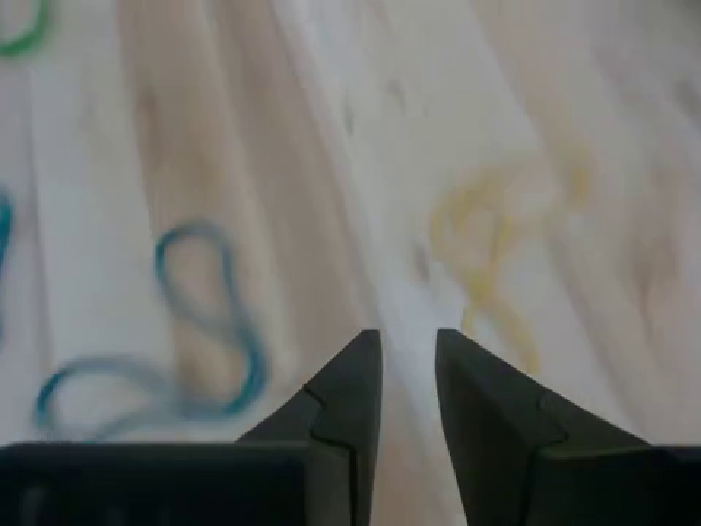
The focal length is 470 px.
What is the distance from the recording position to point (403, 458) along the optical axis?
0.552 feet

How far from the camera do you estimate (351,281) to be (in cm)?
19.2

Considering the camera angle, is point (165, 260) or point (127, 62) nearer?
point (165, 260)

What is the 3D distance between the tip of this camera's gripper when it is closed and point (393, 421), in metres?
0.075

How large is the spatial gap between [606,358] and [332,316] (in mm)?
108

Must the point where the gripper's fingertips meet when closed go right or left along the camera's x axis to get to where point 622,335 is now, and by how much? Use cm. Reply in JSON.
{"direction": "right", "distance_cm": 9.4}

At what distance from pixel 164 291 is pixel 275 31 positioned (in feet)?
0.458

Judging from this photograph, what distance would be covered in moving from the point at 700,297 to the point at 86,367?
0.244 metres

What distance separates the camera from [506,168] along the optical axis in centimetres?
21.1

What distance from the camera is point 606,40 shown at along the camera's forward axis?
238 mm

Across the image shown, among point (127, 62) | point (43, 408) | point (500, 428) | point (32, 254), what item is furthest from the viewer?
point (127, 62)

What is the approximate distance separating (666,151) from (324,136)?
0.158 m

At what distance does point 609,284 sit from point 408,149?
10.3 centimetres

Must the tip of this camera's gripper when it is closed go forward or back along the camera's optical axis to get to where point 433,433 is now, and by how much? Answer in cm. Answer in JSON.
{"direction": "forward", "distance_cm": 6.3}

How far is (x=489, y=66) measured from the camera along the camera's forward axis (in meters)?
0.231

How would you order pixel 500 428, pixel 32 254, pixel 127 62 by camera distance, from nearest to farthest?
pixel 500 428
pixel 32 254
pixel 127 62

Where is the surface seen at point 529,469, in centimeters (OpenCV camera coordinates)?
(2.3, 2.7, 6.0)

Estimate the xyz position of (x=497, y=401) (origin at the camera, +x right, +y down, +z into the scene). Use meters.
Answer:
(0.022, 0.021, 0.071)

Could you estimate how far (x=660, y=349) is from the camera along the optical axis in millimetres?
182

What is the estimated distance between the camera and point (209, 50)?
9.15 inches

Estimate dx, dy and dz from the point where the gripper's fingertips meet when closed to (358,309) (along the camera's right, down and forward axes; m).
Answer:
(-0.011, -0.001, 0.079)

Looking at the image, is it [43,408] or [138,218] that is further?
[138,218]

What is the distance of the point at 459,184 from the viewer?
0.680 ft

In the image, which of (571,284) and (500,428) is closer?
(500,428)

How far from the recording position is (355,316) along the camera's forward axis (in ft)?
0.612

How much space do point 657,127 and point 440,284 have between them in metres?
0.134

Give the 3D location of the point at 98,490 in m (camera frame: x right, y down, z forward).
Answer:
(-0.019, 0.018, 0.037)
